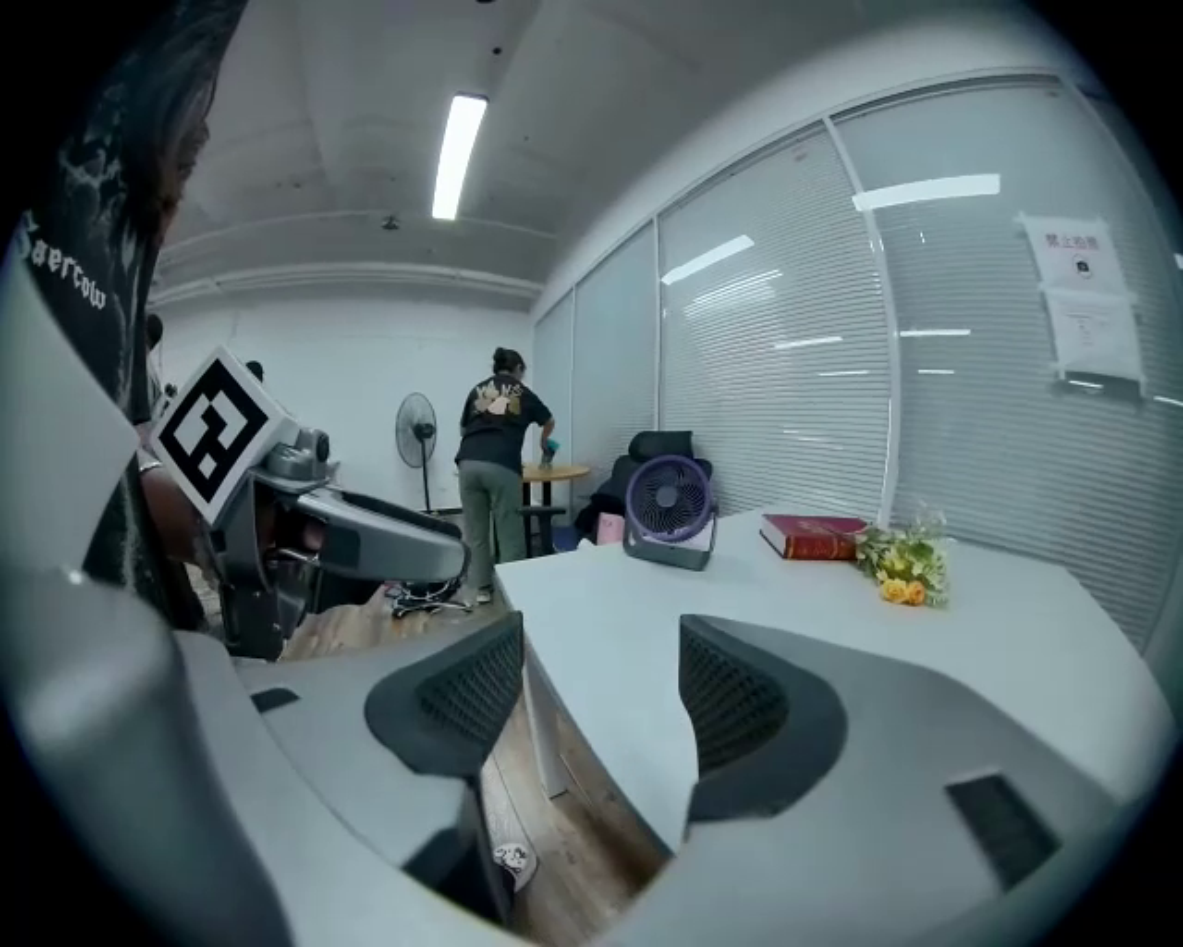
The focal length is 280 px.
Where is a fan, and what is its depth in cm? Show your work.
Position in the image: (668, 511)
Opposite edges: (626, 508), (714, 515)
Size in the image = sqrt((714 - 626)^2 + (515 - 508)^2) = 88 px
Physical size ≈ 15.6 cm
Depth = focal length * physical size / size in the image = 280 * 15.6 / 88 = 49.6 cm
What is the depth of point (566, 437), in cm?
259.9
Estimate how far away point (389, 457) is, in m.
2.868
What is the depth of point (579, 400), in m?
2.352
